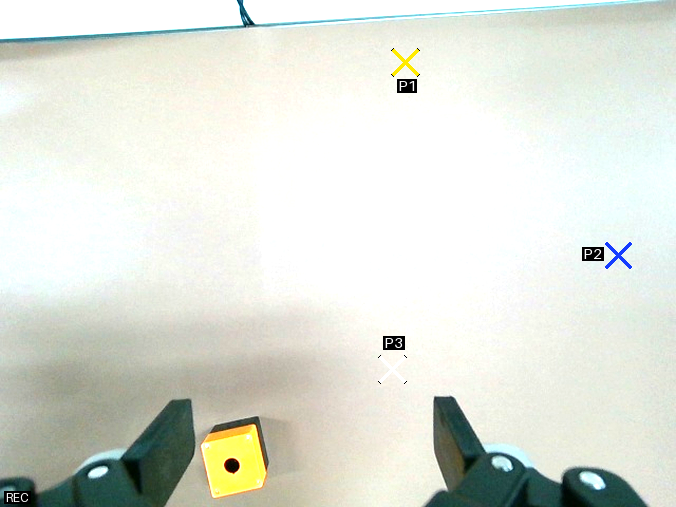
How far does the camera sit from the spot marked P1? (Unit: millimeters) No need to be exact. 630
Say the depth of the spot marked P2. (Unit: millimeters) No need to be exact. 642
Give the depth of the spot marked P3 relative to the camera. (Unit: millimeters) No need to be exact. 637
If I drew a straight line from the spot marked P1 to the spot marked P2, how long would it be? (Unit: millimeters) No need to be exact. 453
